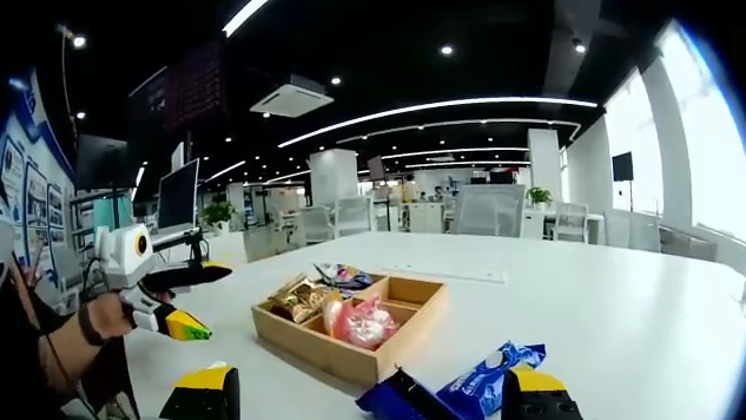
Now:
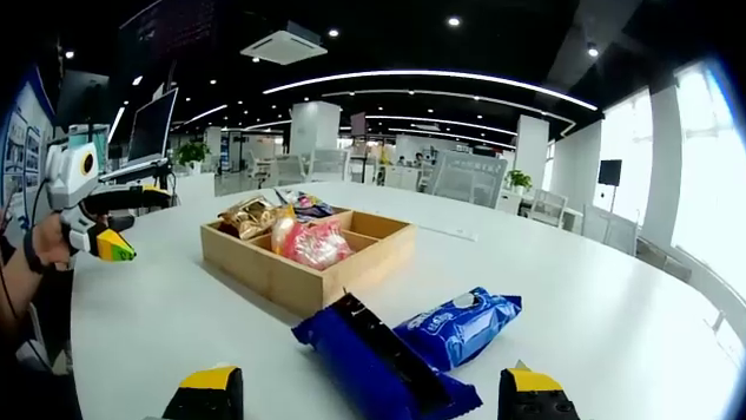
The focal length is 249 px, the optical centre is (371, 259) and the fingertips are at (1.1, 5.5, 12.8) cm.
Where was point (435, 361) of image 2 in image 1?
[472, 416]
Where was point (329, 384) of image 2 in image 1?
out of view
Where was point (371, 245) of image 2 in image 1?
[412, 316]
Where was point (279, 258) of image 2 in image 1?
[335, 341]
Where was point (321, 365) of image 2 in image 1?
out of view
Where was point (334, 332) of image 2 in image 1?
[390, 402]
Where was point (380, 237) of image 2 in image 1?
[418, 304]
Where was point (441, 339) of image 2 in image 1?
[476, 397]
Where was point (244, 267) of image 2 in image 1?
[302, 346]
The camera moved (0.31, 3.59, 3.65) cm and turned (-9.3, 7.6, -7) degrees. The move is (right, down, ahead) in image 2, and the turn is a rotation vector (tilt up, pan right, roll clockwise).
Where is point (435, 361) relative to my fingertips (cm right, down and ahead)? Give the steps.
In image 1: (472, 416)
Lens distortion: too large to triangulate
Estimated depth ~ 13.3 cm
Right of the camera ~ 3.7 cm
Down from the camera ~ 6.0 cm
Offset = (right, down, depth) - fingertips = (3.7, 6.0, 13.3) - (1.1, 5.5, 12.8) = (2.6, 0.5, 0.5) cm
If I closed now, would that point be between the fingertips? maybe
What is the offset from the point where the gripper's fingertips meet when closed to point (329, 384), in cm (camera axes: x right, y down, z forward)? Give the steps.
In image 1: out of view, so can't triangulate
Estimated depth ~ 13.8 cm
Right of the camera ~ -2.6 cm
Down from the camera ~ 7.7 cm
Offset = (right, down, depth) - fingertips = (-2.6, 7.7, 13.8) - (1.1, 5.5, 12.8) = (-3.7, 2.2, 1.0) cm
If I closed now, would that point be between the fingertips? no
